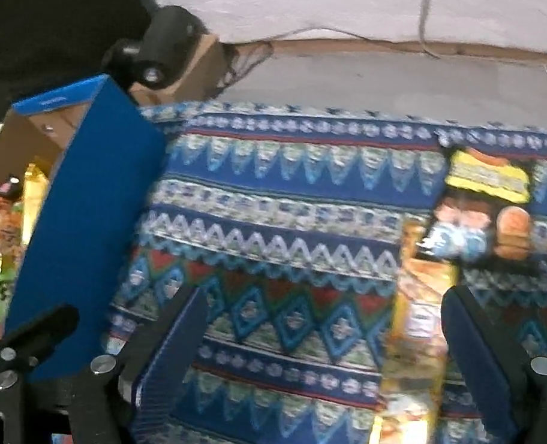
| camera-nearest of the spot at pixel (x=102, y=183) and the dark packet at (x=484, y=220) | The dark packet at (x=484, y=220) |
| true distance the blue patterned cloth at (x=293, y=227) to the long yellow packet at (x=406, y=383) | 6.0in |
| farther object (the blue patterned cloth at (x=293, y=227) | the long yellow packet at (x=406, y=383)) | The blue patterned cloth |
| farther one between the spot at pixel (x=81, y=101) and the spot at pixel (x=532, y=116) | The spot at pixel (x=532, y=116) |
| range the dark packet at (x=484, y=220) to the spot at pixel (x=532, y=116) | 25.0in |
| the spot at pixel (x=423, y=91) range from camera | 29.6in |
